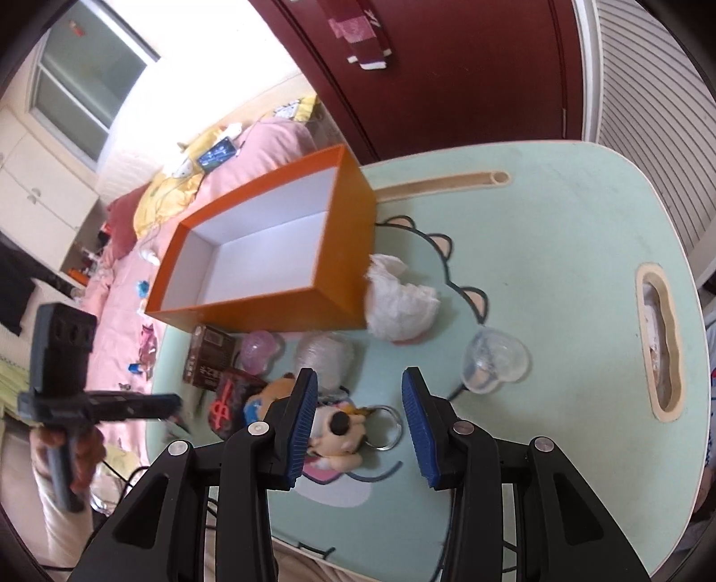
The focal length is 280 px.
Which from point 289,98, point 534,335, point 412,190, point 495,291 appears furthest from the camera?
point 289,98

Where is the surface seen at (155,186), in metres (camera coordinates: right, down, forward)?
(-0.840, -0.492, 0.839)

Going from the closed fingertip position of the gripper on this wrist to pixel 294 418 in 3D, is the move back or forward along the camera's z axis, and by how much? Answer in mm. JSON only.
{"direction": "back", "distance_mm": 46}

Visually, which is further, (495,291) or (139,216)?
(139,216)

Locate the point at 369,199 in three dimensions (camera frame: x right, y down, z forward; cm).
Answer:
(1.0, -8.8, 21.9)

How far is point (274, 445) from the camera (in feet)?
0.237

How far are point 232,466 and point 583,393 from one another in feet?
0.549

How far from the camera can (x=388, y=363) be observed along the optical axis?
171 mm

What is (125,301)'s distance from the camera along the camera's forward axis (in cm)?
74.7

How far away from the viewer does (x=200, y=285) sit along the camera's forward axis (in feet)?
0.971

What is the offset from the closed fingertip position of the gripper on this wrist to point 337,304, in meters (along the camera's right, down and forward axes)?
(-0.013, -0.037, 0.028)

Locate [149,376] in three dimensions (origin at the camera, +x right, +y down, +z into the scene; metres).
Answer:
(-0.448, 0.154, 0.452)

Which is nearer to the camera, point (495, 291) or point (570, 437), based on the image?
point (570, 437)

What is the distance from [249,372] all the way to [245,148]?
72.2 cm

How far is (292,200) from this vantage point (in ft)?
0.831

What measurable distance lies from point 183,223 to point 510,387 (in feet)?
1.186

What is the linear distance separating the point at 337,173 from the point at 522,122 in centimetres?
79.7

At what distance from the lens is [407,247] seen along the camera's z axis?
0.659 feet

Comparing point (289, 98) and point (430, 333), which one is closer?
point (430, 333)

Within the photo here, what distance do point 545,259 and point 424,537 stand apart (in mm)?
188

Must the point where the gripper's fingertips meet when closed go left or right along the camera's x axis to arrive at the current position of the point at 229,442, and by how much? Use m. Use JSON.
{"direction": "left", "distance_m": 0.039}

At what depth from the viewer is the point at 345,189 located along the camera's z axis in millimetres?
182

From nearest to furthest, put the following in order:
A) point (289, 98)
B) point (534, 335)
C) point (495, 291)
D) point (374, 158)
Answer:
point (534, 335) < point (495, 291) < point (289, 98) < point (374, 158)

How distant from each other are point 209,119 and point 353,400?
3.684 feet

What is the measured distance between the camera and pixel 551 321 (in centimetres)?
13.4

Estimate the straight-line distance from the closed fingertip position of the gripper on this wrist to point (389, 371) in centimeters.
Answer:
4.4

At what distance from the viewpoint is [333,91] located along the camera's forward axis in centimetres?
64.0
